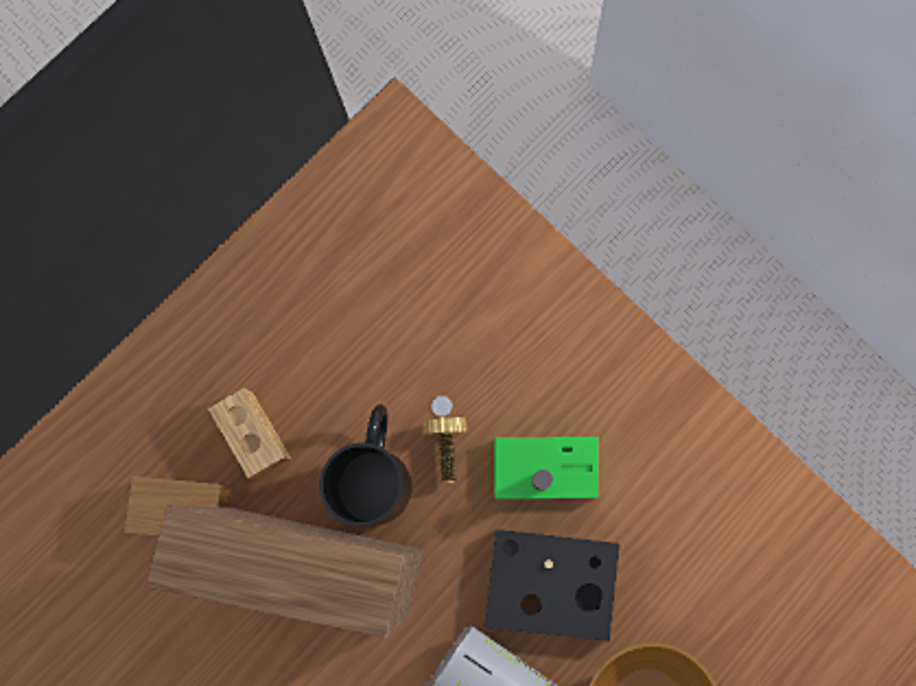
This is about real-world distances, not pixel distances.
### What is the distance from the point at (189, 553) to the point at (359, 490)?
10.2in

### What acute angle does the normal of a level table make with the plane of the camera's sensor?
82 degrees

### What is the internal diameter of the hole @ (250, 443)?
0.7in

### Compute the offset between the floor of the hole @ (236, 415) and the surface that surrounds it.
0.3in

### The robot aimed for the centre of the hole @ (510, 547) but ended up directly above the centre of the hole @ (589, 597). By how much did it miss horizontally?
3.2in

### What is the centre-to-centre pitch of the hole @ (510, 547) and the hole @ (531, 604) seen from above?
2.1in

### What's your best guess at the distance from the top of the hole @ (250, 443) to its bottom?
0.3in

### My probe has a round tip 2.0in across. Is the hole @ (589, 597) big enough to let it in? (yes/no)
No

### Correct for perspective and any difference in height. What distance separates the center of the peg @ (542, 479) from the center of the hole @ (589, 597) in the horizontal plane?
4.3in

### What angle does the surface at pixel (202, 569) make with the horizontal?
0 degrees

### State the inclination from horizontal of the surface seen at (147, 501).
0 degrees

